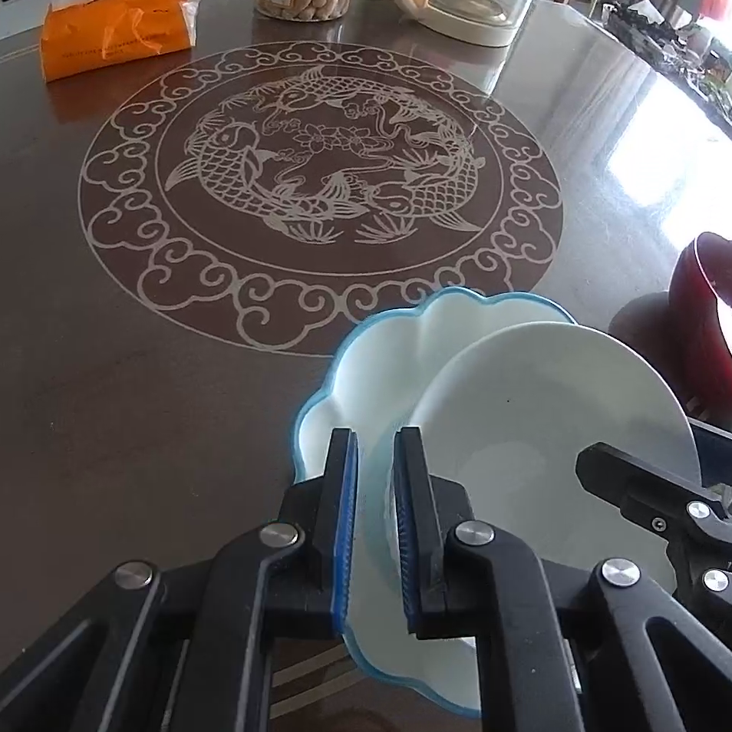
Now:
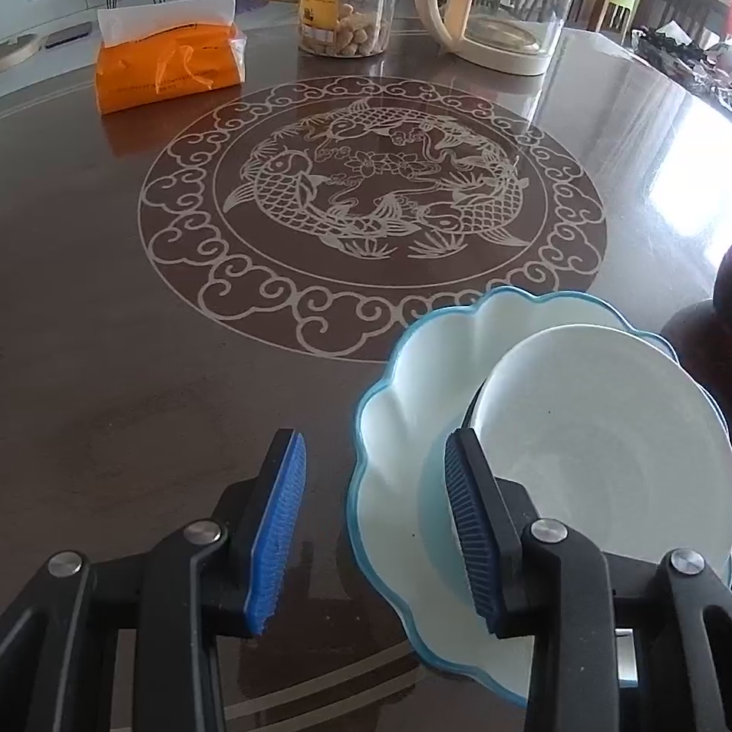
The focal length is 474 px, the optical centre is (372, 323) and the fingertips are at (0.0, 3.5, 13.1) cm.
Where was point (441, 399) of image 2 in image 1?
[384, 401]
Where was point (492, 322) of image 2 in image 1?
[439, 324]
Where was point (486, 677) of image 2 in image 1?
[426, 688]
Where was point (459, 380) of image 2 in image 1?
[402, 382]
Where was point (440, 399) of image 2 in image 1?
[382, 402]
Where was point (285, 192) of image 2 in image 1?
[229, 168]
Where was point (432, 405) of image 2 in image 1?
[374, 409]
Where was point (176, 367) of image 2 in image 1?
[115, 362]
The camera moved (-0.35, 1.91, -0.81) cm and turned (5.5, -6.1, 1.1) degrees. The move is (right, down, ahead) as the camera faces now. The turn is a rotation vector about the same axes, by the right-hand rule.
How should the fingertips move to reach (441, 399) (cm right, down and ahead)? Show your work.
Match in image 1: (384, 401)
Lens distortion: small
Without the rotation = (384, 401) rotated by (-5.5, 6.1, -1.1) degrees = (438, 449)
Shift in y = 449 − 399 = 50 px
Pixels from centre = 449 − 323 = 126 px
Depth = (focal length × move down − pixels from centre × move ahead) / shift = (474 × 1.91 − 126 × (-0.81)) / 50 = (905.34 − (-102.06)) / 50 = 1007.4 / 50 = 20.1 cm
Right of the camera = (x − centre x) × depth / focal length = (441 − 372) × 20.1 / 474 = 2.9 cm
Down from the camera = (y − centre y) × depth / focal length = (399 − 323) × 20.1 / 474 = 3.2 cm
Offset = (right, down, depth) − fingertips = (2.9, 3.2, 20.1) − (0.0, 3.5, 13.1) = (2.9, -0.3, 7.0) cm
Between the fingers? no
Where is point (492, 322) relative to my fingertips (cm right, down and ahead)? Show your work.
Match in image 1: (439, 324)
Lens distortion: small
Without the rotation = (439, 324) rotated by (-5.5, 6.1, -1.1) degrees = (492, 368)
Shift in y = 368 − 322 = 46 px
Pixels from centre = 368 − 323 = 45 px
Depth = (focal length × move down − pixels from centre × move ahead) / shift = (474 × 1.91 − 45 × (-0.81)) / 46 = (905.34 − (-36.45)) / 46 = 941.79 / 46 = 20.5 cm
Right of the camera = (x − centre x) × depth / focal length = (492 − 372) × 20.5 / 474 = 5.2 cm
Down from the camera = (y − centre y) × depth / focal length = (322 − 323) × 20.5 / 474 = 0.0 cm
Offset = (right, down, depth) − fingertips = (5.2, 0.0, 20.5) − (0.0, 3.5, 13.1) = (5.2, -3.5, 7.4) cm
Between the fingers? no
